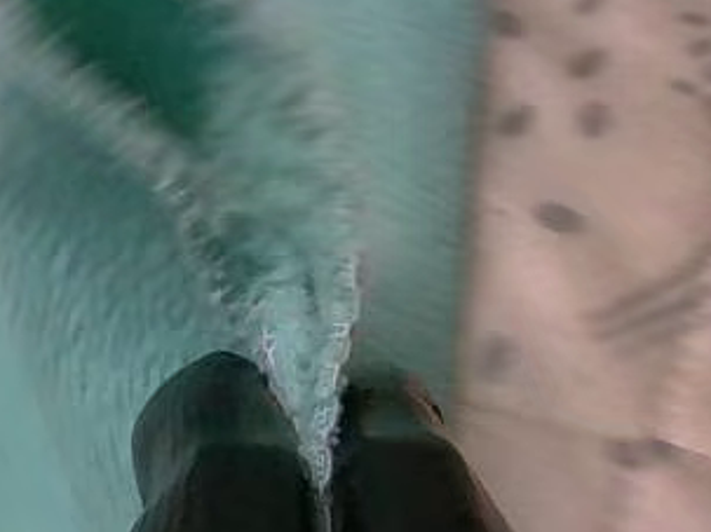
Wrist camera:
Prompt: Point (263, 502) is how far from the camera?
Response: ~6.7 cm

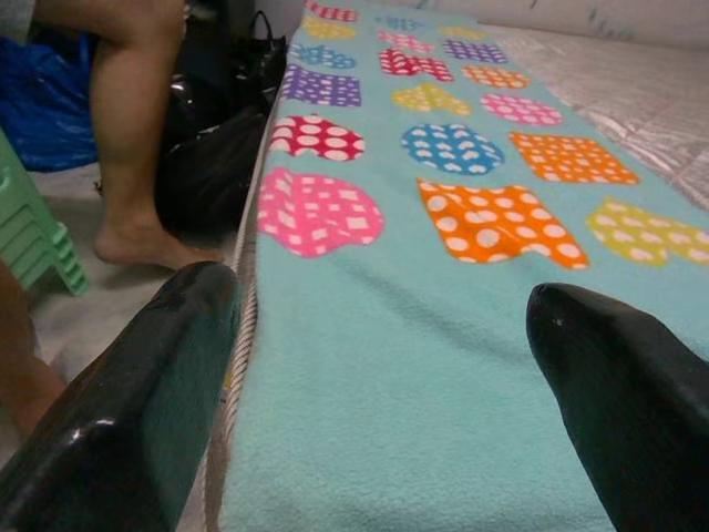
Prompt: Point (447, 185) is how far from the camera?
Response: ~48.5 cm

